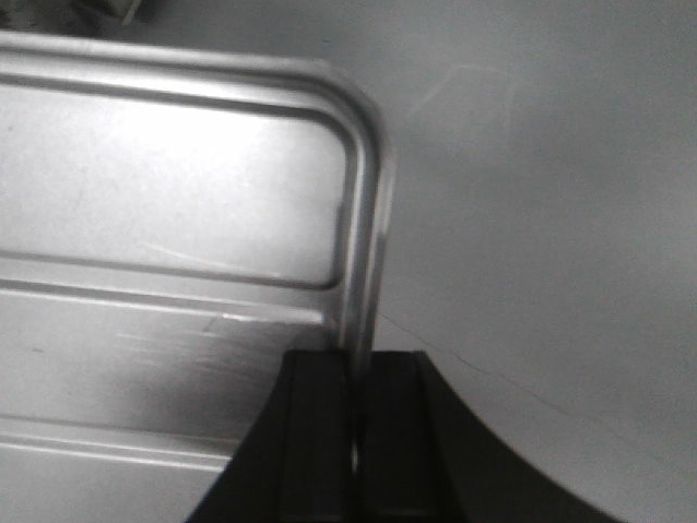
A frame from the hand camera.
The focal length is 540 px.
For this image, is the point at (23,194) less than 2 in away from the camera? Return a boolean.
=> False
Could you tell me how far apart the point at (23,194) and the point at (153,227) really are, in inches?
=> 1.1 in
How far back from the lens is the point at (45,50), in inches?
=> 4.1 in
depth of the point at (259,68)
[inches]
=> 4.0 in
which of the point at (532,498) and the point at (178,320) does the camera see from farther away
=> The point at (178,320)
